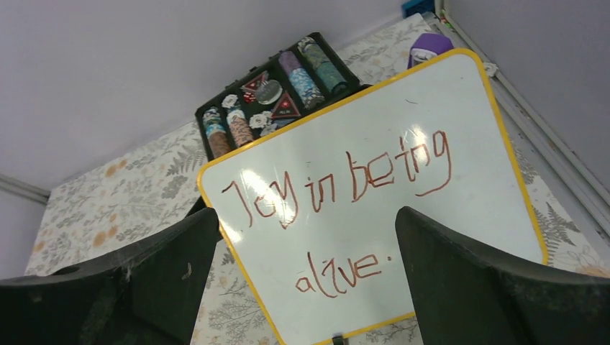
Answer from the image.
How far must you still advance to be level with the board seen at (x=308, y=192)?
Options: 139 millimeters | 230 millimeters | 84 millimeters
139 millimeters

